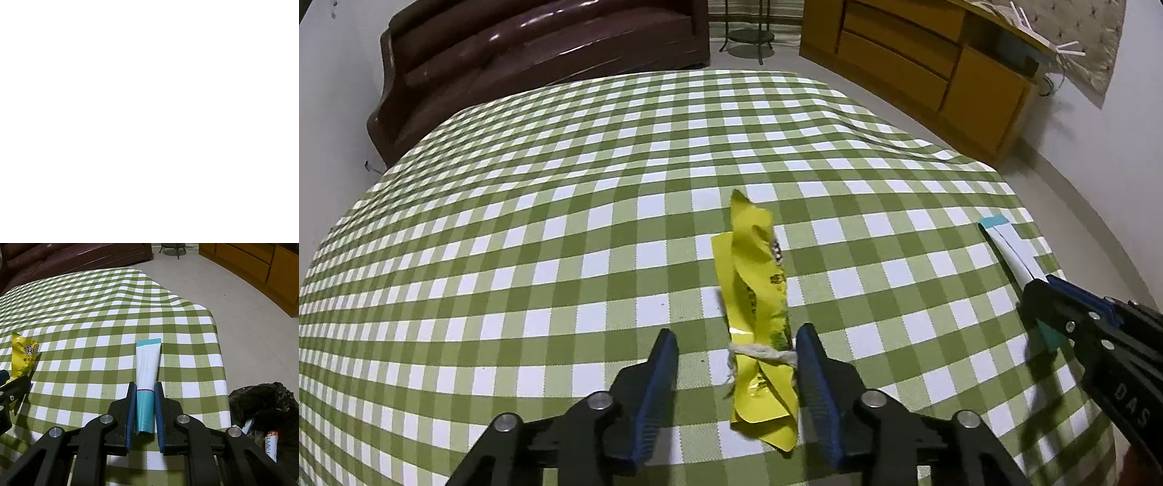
- Which is further off, the black plastic bag located at x=280, y=415 or the white-and-teal squeeze tube located at x=147, y=386?
(A) the black plastic bag (B) the white-and-teal squeeze tube
- A
- I'd like to know which is nearer the camera: the surface at x=105, y=336 or the surface at x=100, y=276.
(A) the surface at x=105, y=336 (B) the surface at x=100, y=276
- A
- Tell me: the surface at x=39, y=349 or the surface at x=161, y=284, which is nearer the camera?
(A) the surface at x=161, y=284 (B) the surface at x=39, y=349
- B
